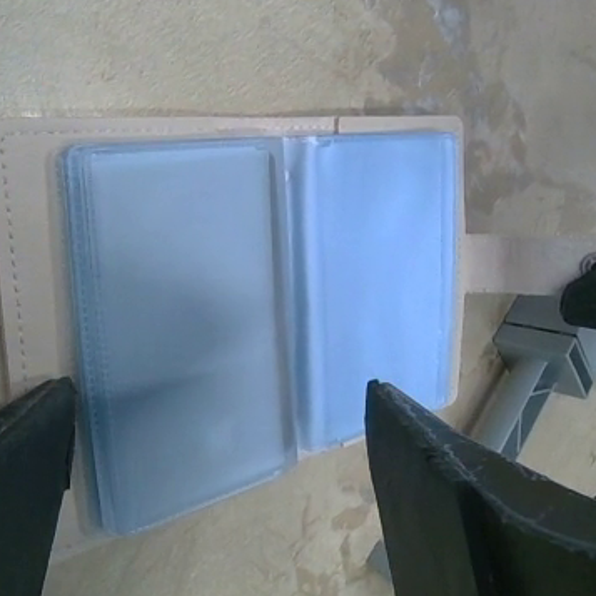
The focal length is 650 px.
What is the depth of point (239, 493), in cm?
19.4
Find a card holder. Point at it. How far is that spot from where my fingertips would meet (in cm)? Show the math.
Where the fingertips would meet: pixel (216, 395), depth ~ 14.8 cm
Card holder: pixel (259, 274), depth ~ 17.6 cm
Forward = object depth - fingertip depth = 17.6 - 14.8 = 2.8 cm
Right of the fingertips ~ 1.0 cm
Down from the fingertips ~ -2.8 cm
Total distance = sqrt(forward**2 + right**2 + down**2) = sqrt(2.8**2 + 1.0**2 + (-2.8)**2) = 4.1 cm
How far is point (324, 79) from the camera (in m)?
0.194
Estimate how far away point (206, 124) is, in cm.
16.9
